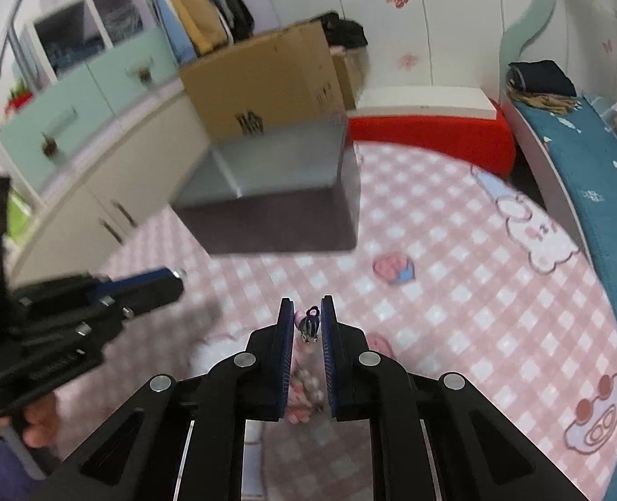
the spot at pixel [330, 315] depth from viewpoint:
0.107 meters
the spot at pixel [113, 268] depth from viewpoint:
0.296 meters
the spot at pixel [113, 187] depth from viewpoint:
0.638 meters
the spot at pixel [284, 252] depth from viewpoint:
0.226 meters
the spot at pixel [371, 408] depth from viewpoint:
0.067 meters
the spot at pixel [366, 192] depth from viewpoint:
0.249 meters
